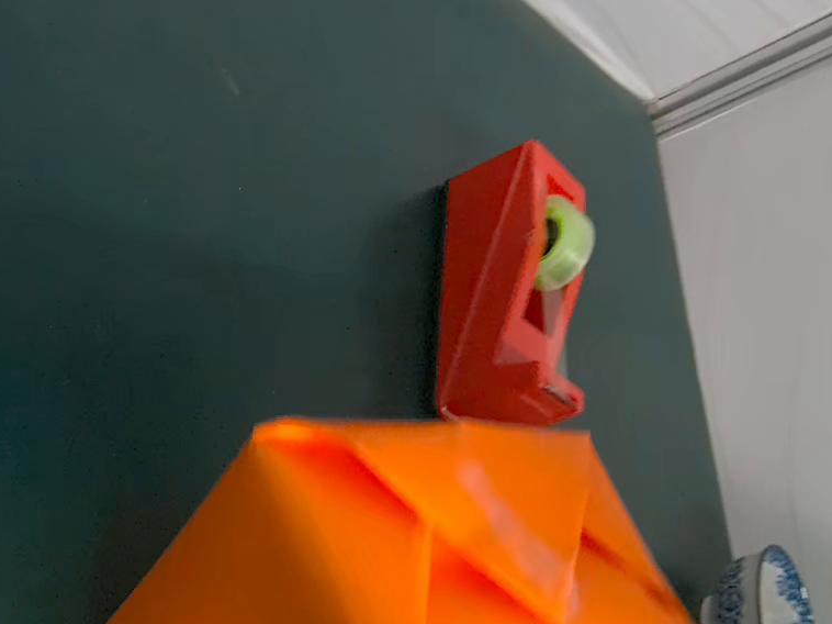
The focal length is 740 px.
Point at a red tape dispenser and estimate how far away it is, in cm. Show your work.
Pixel: (516, 251)
Endpoints: (443, 277), (581, 286)
Span in the image = sqrt((581 - 443)**2 + (286 - 277)**2) = 138 px
Physical span ~ 7.8 cm
Distance from the camera = focal length * physical span / span in the image = 740 * 7.8 / 138 = 41.8 cm
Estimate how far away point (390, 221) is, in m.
0.42
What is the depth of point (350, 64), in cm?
42.7
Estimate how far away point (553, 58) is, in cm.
62.9
